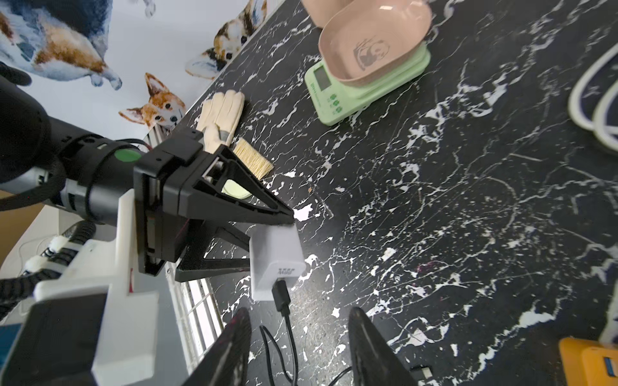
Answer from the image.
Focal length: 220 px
**Would moving the gripper 1.3 in in its pointing direction leave it still before the white charger at (275, 251)? (yes/no)**
Yes

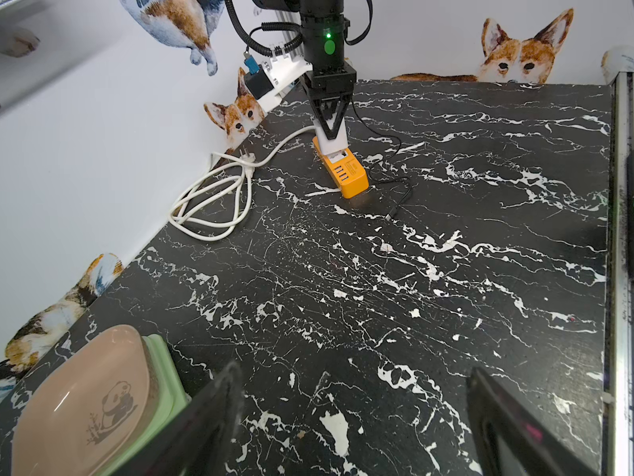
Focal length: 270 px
**Would moving the gripper 40 in in its pointing direction leave it still before the orange power strip at (342, 164)? (yes/no)**
No

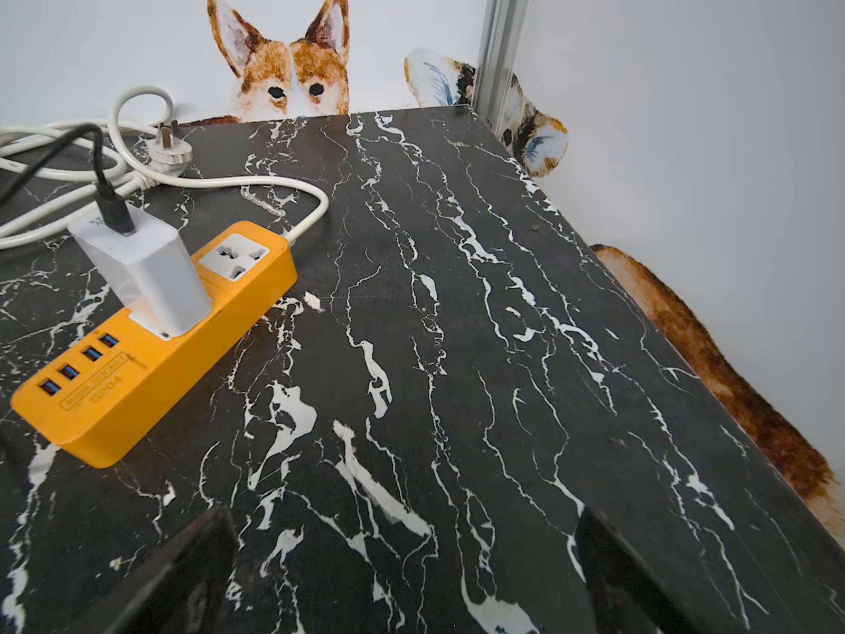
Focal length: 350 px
**Would moving the gripper 6 in in its pointing direction leave it still before the small black plug at (113, 210)? (yes/no)**
No

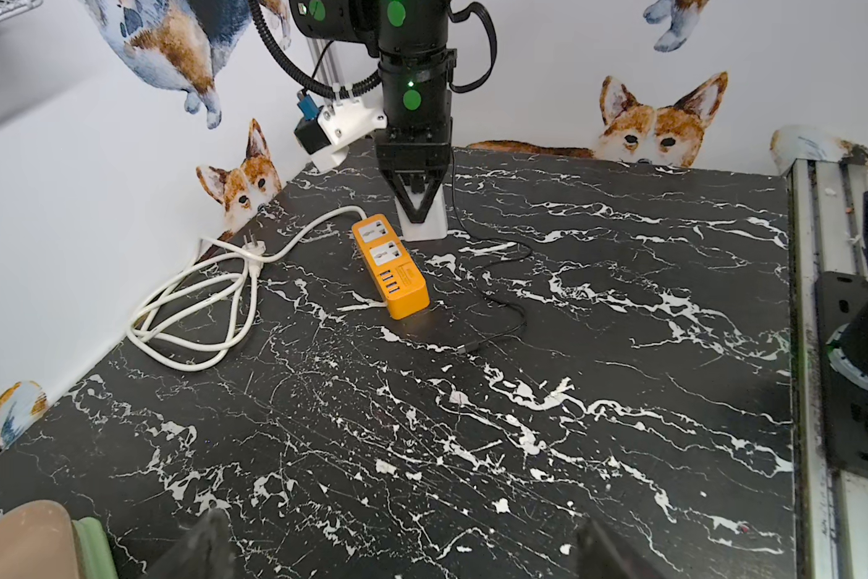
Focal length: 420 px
**Would moving the gripper 30 in in its pointing direction leave it still before the orange power strip at (401, 285)? (yes/no)**
No

